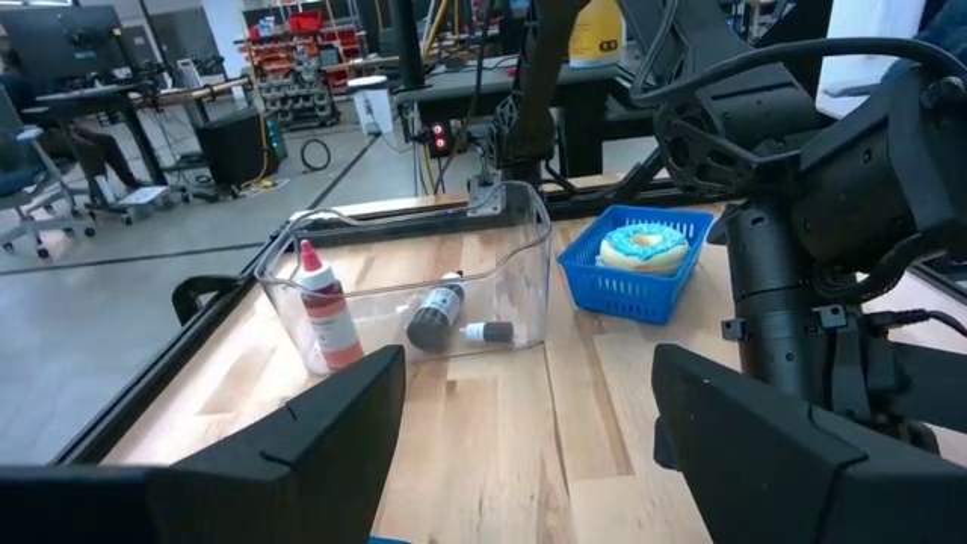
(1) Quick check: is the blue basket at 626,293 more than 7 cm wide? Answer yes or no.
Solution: Yes
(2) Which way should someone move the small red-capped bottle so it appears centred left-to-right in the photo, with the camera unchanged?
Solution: right
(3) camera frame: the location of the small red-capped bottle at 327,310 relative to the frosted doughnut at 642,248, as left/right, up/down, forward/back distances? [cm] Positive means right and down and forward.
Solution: (-27.8, 5.4, -4.1)
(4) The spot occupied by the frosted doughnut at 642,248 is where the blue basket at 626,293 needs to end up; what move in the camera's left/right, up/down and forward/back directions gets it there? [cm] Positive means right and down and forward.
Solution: (1.7, -4.2, 0.7)
